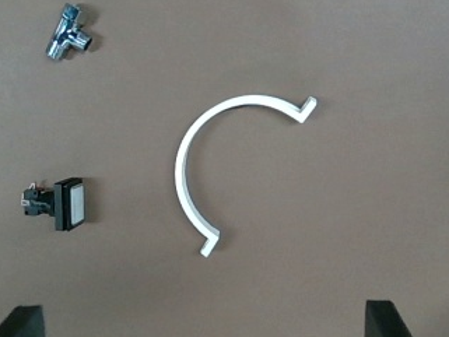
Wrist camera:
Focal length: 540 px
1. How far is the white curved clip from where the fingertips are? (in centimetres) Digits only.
40.3
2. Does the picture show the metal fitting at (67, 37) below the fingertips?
no
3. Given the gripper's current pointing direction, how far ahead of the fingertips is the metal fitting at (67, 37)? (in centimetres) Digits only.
39.9
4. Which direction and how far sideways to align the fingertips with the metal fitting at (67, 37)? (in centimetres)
left by 16.8
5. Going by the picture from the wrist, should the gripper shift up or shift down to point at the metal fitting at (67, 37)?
up
